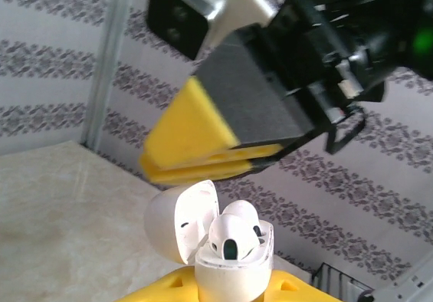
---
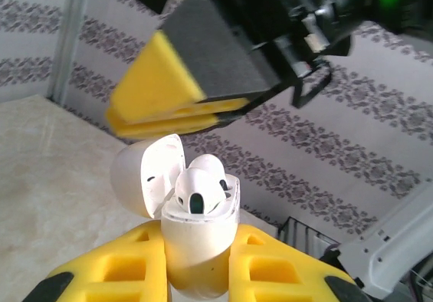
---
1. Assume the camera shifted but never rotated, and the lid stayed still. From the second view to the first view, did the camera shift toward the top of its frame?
yes
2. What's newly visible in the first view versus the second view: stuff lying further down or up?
up
